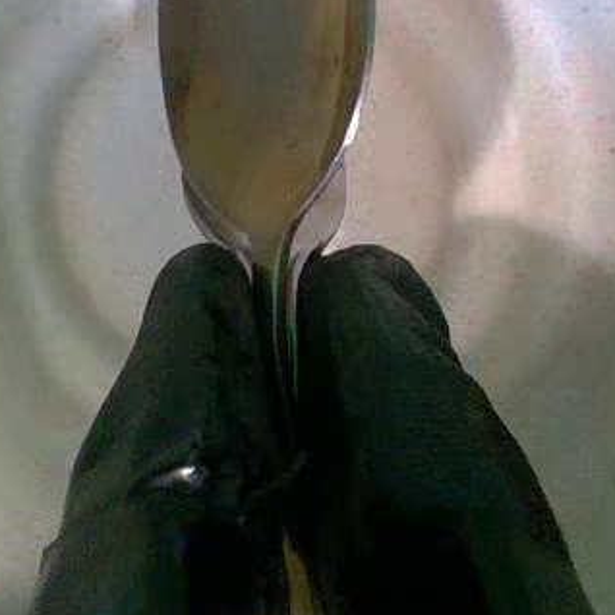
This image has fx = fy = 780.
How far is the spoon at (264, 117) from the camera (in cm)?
10.4
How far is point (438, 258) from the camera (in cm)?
13.7
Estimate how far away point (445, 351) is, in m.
0.076
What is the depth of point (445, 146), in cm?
13.6
